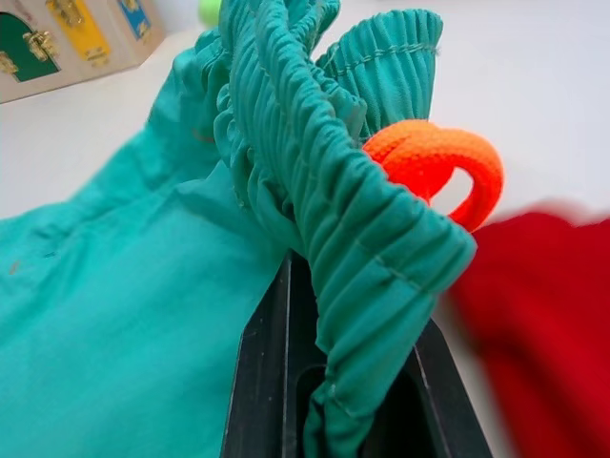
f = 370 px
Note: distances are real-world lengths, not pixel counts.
est. distance point (440,158) to point (558,229): 3.7 inches
measured depth of point (132,52): 19.3 inches
which nearer point (246,75) or point (119,70): point (246,75)
foreground pick, point (328,222) vs point (38,235): point (328,222)
